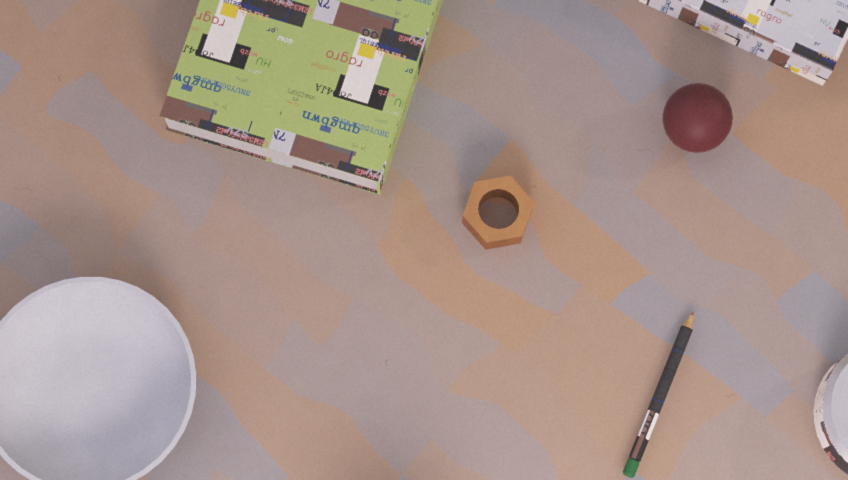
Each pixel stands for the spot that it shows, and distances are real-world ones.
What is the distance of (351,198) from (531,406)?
16.9 cm

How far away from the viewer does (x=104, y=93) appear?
1201mm

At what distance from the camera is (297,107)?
3.831ft

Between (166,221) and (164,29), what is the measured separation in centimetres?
12.4

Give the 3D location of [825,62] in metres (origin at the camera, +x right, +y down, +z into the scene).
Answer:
(0.246, -0.109, 1.177)

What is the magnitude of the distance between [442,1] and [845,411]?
356mm

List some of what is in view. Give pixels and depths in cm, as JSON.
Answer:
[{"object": "pen", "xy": [658, 398], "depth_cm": 115.4}, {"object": "nut", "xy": [502, 191], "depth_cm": 117.3}]

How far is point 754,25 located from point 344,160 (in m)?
0.266

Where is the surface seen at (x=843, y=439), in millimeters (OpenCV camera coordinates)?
(245, 117, 1122)

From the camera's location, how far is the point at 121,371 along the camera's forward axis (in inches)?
45.61

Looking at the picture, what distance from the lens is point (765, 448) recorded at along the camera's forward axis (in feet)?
3.792

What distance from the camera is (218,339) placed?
1.167 m

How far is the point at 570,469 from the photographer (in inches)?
45.35

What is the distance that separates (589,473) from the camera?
115.2 centimetres

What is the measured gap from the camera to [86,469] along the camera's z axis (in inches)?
44.77
